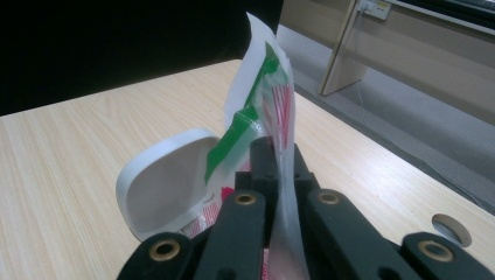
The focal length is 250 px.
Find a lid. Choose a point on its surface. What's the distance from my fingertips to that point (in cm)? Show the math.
Where the fingertips would meet: pixel (267, 154), depth ≈ 11.2 cm
Lid: pixel (160, 180), depth ≈ 14.9 cm
Ahead = object depth − fingertip depth = 14.9 − 11.2 = 3.7 cm
Right of the fingertips ≈ -6.0 cm
Down from the fingertips ≈ 1.7 cm
Distance = √(ahead² + right² + down²) = √(3.7² + (-6.0)² + 1.7²) = 7.3 cm
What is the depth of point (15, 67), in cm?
43.7
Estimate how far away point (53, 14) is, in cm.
43.3
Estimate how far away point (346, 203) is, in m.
0.07
